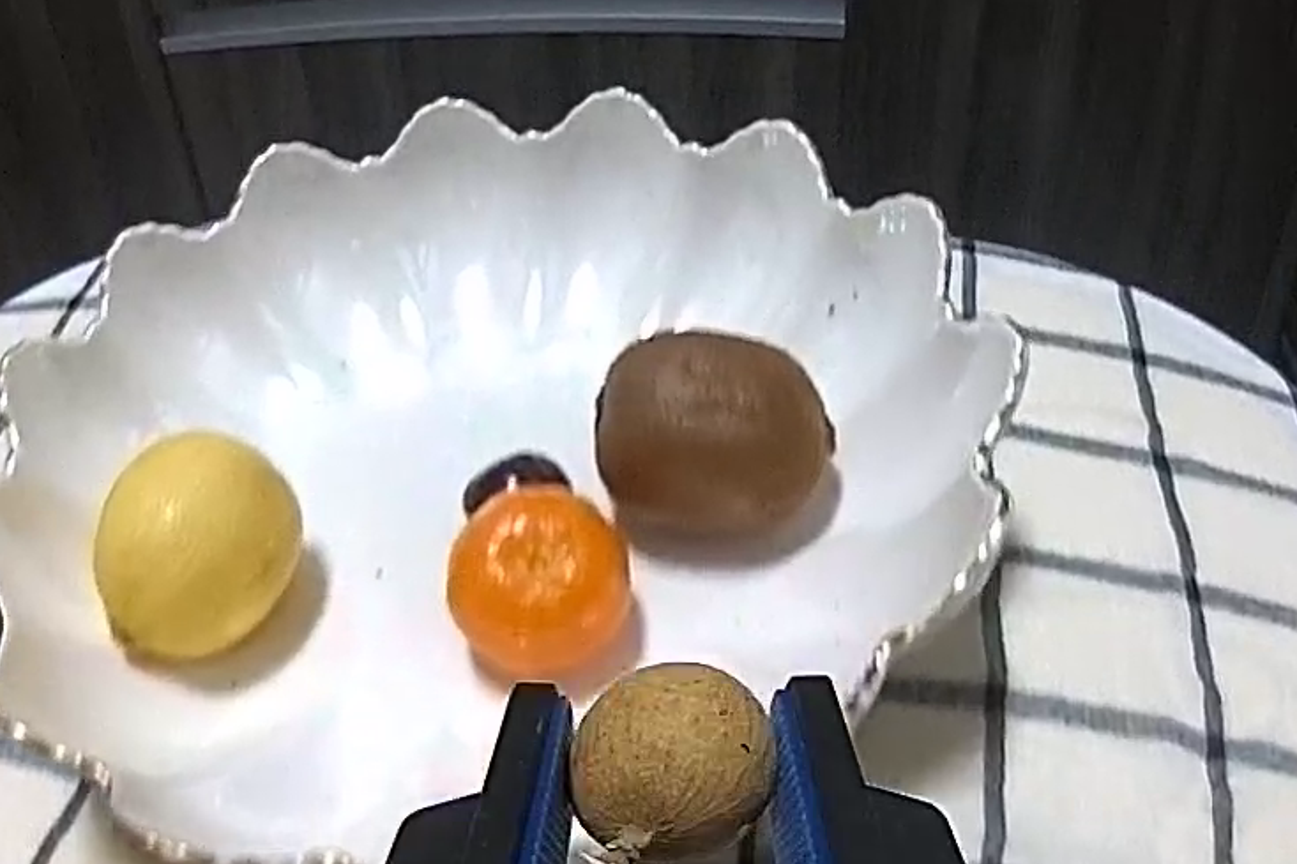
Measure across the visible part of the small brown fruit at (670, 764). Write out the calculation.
Physical size ≈ 2.1 cm
Opposite edges: (653, 667), (688, 856)
Apparent size = √((688 - 653)² + (856 - 667)²) = 192 px
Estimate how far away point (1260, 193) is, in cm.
80.3
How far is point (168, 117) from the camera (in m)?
0.905
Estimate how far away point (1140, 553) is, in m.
0.302
